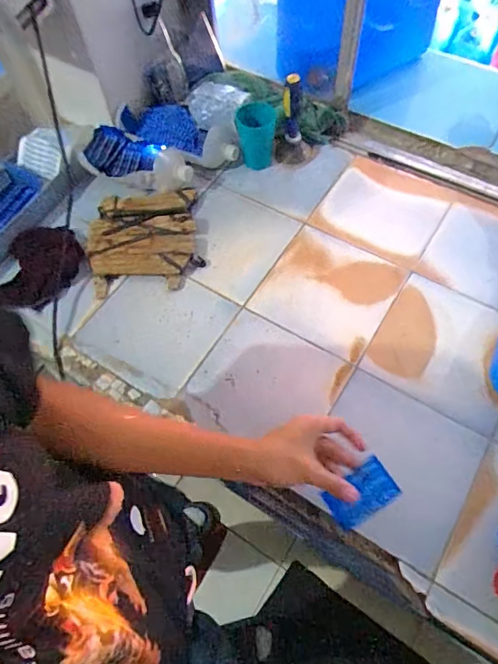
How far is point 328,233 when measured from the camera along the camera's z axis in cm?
82.8

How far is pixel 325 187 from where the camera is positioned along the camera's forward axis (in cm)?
92.4

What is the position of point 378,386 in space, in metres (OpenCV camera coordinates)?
(0.194, 0.081, 0.691)

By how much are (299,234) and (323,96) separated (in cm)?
31.2

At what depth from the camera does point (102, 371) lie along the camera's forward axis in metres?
0.720

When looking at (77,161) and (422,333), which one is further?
(77,161)

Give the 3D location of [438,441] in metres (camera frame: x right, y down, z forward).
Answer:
(0.270, 0.156, 0.658)

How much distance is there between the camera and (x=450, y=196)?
85.7cm

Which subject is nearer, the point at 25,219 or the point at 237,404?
the point at 237,404

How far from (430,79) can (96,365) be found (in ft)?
3.370

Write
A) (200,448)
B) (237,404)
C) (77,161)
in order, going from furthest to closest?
(77,161) → (237,404) → (200,448)

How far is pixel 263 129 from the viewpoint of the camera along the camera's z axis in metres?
0.868

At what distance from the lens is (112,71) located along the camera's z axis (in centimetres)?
95.1

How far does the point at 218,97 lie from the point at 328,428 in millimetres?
691

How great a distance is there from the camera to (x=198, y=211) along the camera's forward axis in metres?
0.883

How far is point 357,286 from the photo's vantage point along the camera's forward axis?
2.551 feet

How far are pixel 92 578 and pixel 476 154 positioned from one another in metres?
0.956

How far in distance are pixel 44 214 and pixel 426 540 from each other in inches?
33.63

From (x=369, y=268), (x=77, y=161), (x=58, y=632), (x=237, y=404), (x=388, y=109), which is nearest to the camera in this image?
(x=58, y=632)

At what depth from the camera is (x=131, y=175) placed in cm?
88.7

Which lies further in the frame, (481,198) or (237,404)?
(481,198)

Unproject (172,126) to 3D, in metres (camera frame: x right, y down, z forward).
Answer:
(-0.159, -0.427, 0.959)

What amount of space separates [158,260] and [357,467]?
48.4 cm
